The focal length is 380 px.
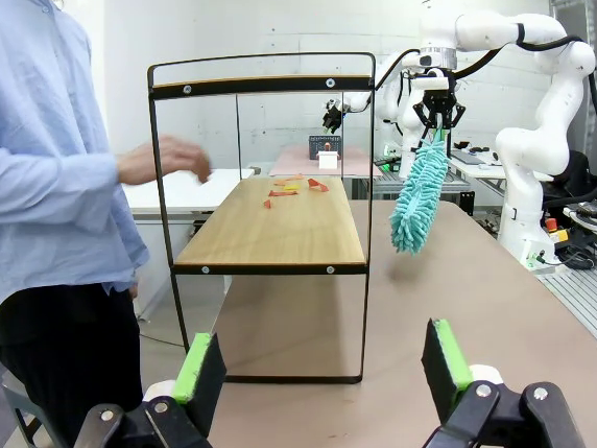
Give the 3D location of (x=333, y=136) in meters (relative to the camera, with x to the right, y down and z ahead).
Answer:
(0.211, -0.525, 2.222)

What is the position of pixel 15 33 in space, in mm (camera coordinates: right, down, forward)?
(-400, -269, 377)

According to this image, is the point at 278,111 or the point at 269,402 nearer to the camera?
the point at 269,402

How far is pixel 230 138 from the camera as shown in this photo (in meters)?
3.574

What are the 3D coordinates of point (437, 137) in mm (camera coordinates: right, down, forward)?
(322, -199, 818)

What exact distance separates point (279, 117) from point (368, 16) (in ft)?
4.405

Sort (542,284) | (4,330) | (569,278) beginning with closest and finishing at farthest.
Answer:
(4,330) < (542,284) < (569,278)

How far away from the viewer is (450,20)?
0.738 meters

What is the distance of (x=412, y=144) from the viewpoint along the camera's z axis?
79.32 inches

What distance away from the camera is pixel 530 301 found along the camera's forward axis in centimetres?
57.8

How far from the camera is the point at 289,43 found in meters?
3.316

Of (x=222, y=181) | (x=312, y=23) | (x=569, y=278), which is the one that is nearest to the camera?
(x=569, y=278)

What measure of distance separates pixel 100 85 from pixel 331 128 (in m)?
1.347

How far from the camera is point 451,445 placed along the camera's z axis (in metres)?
0.072

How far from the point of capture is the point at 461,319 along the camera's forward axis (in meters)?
0.544

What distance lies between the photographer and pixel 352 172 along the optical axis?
81.32 inches

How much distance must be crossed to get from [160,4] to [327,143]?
158.6 centimetres

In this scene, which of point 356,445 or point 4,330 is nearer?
point 356,445

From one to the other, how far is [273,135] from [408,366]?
332.4cm

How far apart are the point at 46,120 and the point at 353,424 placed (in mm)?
566

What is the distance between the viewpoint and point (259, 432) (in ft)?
1.162

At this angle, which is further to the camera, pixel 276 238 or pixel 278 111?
pixel 278 111

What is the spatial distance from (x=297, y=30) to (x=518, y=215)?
3.014 metres
